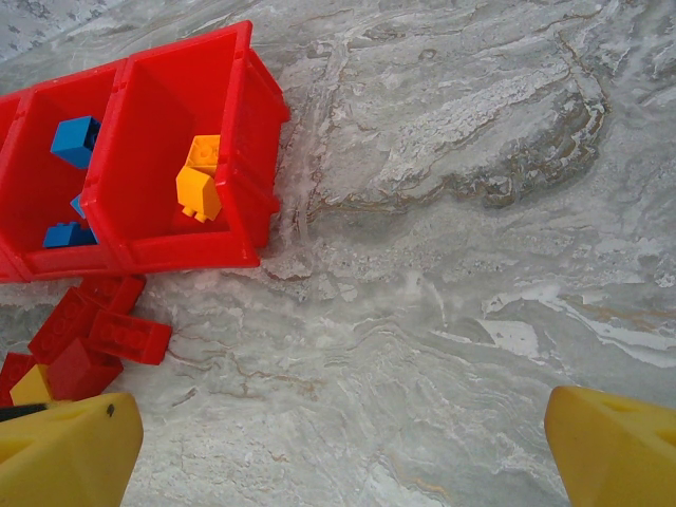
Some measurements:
how far in front of the tool tip is the blue lego seen at column 76, row 134, along the approach
Answer in inches.
The blue lego seen at column 76, row 134: 12 inches.

Still short of the yellow brick seen at column 32, row 390 after the jaws advance 14 inches straight ahead?
No.

Move the jaws to point at the blue lego seen at column 76, row 134: how far each way, in inches?
That's 9 inches to the left and 1 inch up.

Which side of the fingers is the yellow brick seen at column 32, row 390 on, and how far over, in inches?
10 inches to the left to line up with the yellow brick seen at column 32, row 390.

